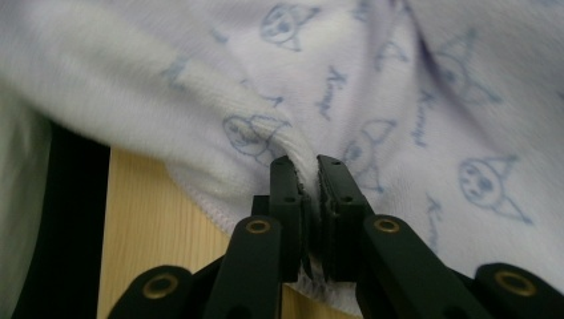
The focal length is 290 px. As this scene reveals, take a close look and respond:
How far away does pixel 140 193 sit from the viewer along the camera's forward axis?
12.3 centimetres

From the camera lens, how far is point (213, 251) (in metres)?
0.098

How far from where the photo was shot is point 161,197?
109 millimetres

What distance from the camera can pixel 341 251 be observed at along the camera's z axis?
75 mm

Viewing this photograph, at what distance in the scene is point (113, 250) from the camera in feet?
0.383

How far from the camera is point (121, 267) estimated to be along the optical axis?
11.4 centimetres

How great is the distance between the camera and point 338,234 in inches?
2.91

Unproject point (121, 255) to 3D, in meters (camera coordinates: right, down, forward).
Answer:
(-0.064, 0.039, 0.116)

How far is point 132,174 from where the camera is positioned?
0.366 ft

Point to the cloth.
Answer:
(411,100)
